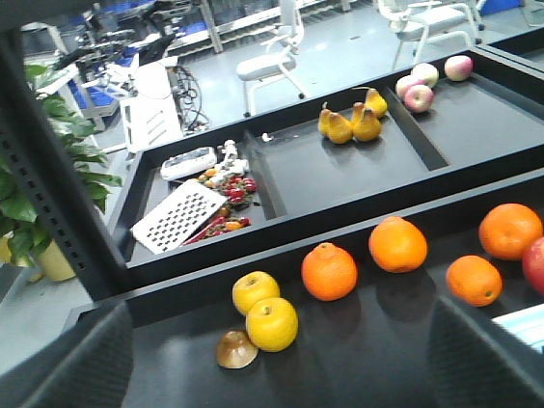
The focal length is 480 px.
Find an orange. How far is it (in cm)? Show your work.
Position in the image: (512, 226)
Edge pixels: (489, 253), (529, 208)
Size in the image = sqrt((529 - 489)**2 + (253 - 208)**2) = 60 px
Actual size ~ 9.3 cm
Depth = focal length * actual size / size in the image = 480 * 9.3 / 60 = 74.4 cm
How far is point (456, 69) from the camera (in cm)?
146.7
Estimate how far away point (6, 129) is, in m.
0.724
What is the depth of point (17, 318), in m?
2.266
